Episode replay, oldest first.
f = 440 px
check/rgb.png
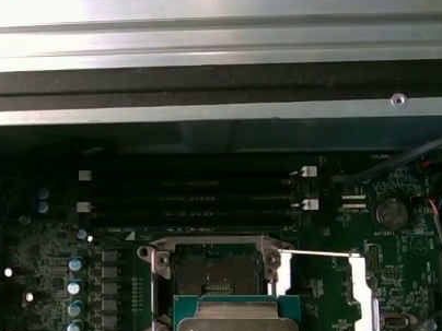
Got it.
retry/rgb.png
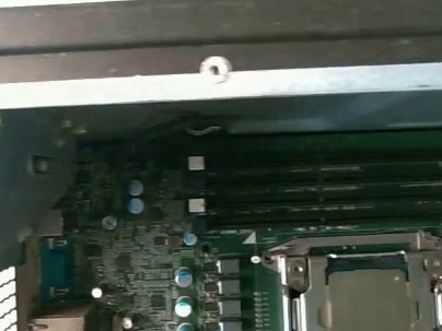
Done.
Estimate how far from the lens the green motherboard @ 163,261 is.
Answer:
8.8 inches.
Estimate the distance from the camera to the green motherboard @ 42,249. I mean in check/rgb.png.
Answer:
Approximately 11.0 inches.
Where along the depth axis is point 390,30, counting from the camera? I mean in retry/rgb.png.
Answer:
Its depth is about 3.2 inches.
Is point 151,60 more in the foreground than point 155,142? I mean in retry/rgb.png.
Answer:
yes
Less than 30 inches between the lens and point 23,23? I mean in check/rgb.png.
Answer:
yes
